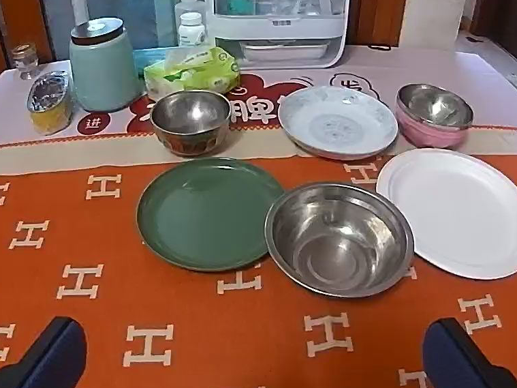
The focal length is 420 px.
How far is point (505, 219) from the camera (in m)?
0.490
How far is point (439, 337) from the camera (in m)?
0.103
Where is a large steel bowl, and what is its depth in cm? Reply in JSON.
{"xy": [338, 239], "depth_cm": 46.7}
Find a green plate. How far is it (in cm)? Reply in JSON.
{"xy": [201, 214], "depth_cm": 49.4}
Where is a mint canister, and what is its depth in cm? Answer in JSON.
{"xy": [103, 69], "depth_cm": 60.9}
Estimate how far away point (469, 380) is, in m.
0.083
